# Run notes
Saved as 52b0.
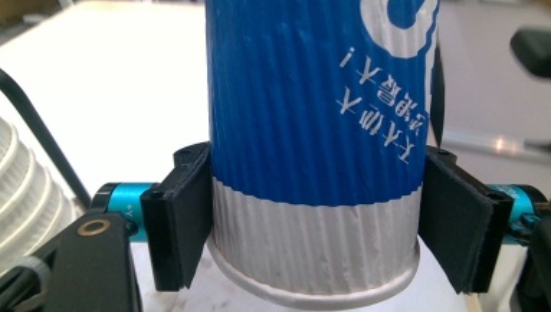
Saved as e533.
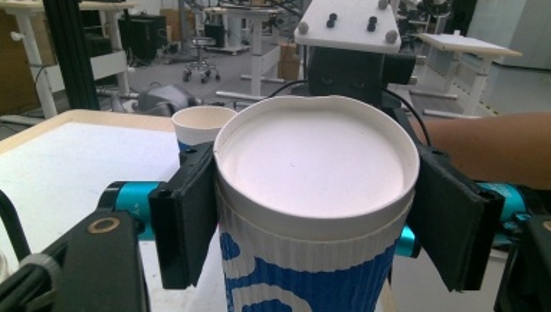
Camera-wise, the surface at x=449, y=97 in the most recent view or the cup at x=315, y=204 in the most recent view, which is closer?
the cup at x=315, y=204 in the most recent view
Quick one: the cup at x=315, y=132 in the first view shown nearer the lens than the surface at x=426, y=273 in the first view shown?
yes
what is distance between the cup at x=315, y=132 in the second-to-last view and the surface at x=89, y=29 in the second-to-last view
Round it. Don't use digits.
fifty-two centimetres
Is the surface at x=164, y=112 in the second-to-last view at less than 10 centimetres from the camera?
no
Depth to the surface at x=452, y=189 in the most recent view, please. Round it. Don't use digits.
eight centimetres
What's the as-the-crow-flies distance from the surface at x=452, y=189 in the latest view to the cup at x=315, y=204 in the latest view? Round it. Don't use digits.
three centimetres
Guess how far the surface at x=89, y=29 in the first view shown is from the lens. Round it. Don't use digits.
forty-six centimetres
